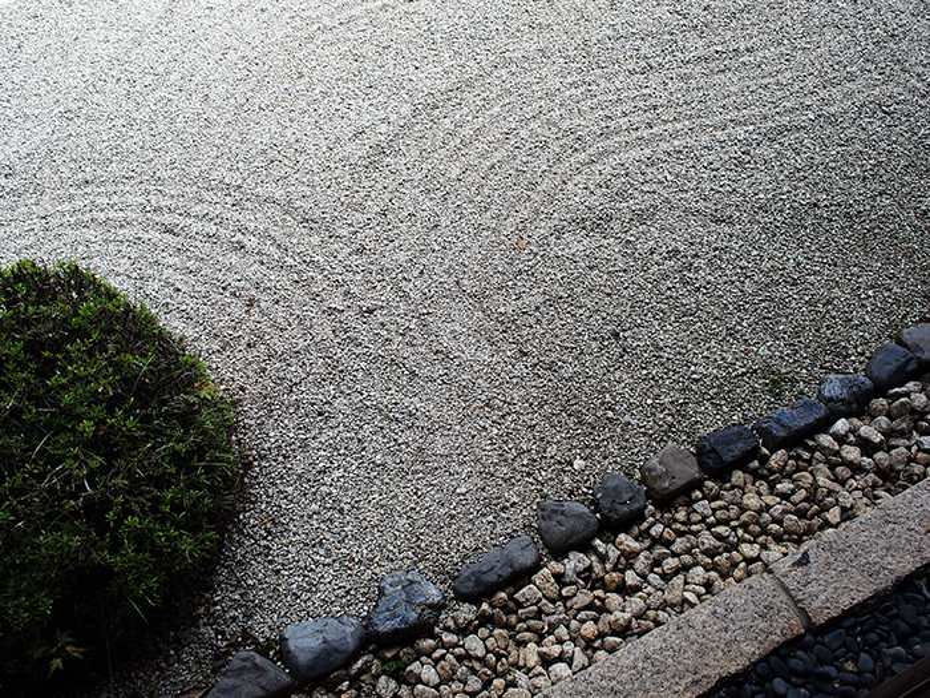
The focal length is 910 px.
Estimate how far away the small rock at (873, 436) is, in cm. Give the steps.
Opposite edges: (859, 428), (883, 447)
Actual size ≈ 8.5 cm
Apparent size = √((883 − 859)² + (447 − 428)²) = 31 px
Distance from the camera = focal length × actual size ÷ apparent size = 910 × 8.5 ÷ 31 = 249.5 cm
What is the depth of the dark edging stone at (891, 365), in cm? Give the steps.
Opposite edges: (868, 377), (912, 353)
Actual size ≈ 14.9 cm
Apparent size = √((912 − 868)² + (377 − 353)²) = 50 px
Distance from the camera = focal length × actual size ÷ apparent size = 910 × 14.9 ÷ 50 = 271.2 cm
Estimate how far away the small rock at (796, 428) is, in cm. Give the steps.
Opposite edges: (761, 438), (825, 406)
Actual size ≈ 20.1 cm
Apparent size = √((825 − 761)² + (438 − 406)²) = 72 px
Distance from the camera = focal length × actual size ÷ apparent size = 910 × 20.1 ÷ 72 = 254.0 cm
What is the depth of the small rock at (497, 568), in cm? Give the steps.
Opposite edges: (454, 593), (537, 547)
Actual size ≈ 23.4 cm
Apparent size = √((537 − 454)² + (593 − 547)²) = 95 px
Distance from the camera = focal length × actual size ÷ apparent size = 910 × 23.4 ÷ 95 = 224.1 cm
